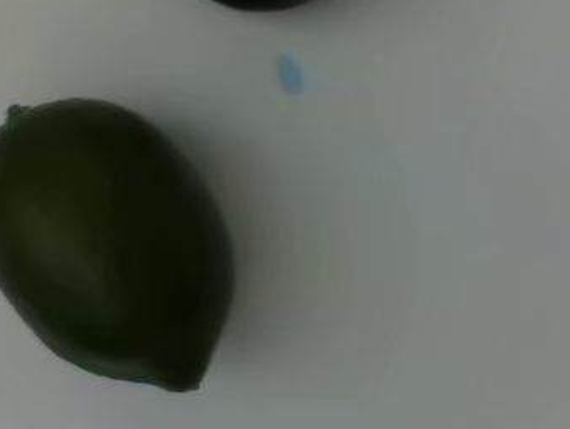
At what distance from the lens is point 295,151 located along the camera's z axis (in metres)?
0.295

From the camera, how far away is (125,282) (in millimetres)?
236

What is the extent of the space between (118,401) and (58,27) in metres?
0.109

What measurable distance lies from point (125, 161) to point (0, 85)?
0.070m

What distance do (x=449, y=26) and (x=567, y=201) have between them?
0.061 meters

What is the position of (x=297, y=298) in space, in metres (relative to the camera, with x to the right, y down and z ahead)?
(0.004, 0.024, 0.293)

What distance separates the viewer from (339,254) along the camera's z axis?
29.4cm

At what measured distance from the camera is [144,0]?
0.295 m

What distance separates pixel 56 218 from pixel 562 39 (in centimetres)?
15.6

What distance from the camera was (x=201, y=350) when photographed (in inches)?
9.77

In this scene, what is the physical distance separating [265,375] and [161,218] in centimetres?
7.3

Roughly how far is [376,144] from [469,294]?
2.00 inches

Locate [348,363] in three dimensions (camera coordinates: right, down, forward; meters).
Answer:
(0.018, 0.043, 0.293)

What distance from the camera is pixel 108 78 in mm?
294

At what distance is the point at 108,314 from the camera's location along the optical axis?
23.7 centimetres

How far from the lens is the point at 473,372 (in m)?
0.294

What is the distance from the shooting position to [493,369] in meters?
0.294

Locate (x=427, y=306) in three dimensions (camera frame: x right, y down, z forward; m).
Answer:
(0.041, 0.027, 0.295)
